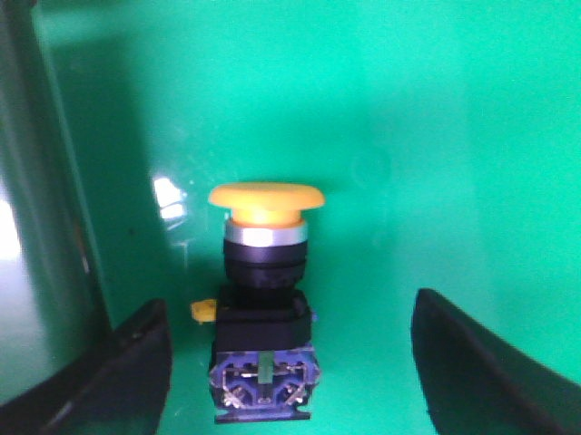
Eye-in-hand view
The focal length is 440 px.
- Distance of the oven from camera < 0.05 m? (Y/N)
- not visible
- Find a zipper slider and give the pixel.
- not in view
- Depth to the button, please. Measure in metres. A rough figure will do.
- 0.13 m
